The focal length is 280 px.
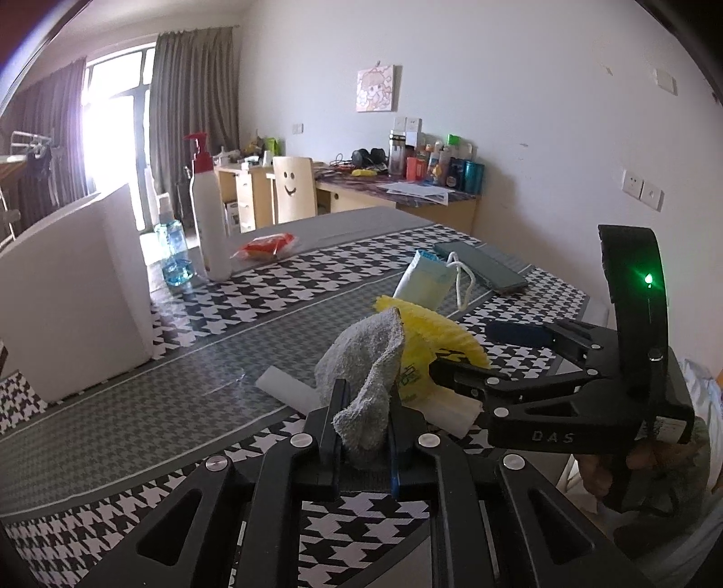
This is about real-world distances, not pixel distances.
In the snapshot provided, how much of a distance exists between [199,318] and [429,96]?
1.413 meters

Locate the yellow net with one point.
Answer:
[429, 330]

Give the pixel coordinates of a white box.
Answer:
[77, 290]

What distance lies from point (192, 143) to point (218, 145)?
353mm

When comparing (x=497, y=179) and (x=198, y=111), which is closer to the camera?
(x=497, y=179)

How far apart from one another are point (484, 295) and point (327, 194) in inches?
35.10

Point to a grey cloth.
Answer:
[366,367]

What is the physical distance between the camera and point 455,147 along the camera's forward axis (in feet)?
3.469

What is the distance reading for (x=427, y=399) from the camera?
0.578ft

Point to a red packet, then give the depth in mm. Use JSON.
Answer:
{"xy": [267, 247], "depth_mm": 381}

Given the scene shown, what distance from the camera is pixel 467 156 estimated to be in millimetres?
1051

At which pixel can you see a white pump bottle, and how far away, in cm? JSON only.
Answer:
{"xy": [210, 213], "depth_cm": 28.5}

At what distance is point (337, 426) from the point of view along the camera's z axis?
8.4cm

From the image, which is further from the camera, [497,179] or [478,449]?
[497,179]

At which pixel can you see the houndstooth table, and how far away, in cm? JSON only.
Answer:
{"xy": [226, 326], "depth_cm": 26.5}

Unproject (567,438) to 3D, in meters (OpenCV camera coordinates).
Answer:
(0.086, 0.052, 0.085)

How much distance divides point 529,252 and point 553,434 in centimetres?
117.8

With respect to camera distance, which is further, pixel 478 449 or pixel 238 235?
pixel 238 235

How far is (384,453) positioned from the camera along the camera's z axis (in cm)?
8.5

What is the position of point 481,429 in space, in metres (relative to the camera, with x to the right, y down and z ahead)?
(0.089, 0.086, 0.184)

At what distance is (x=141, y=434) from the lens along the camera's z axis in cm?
15.0

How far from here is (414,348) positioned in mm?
163

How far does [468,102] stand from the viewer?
36.07 inches
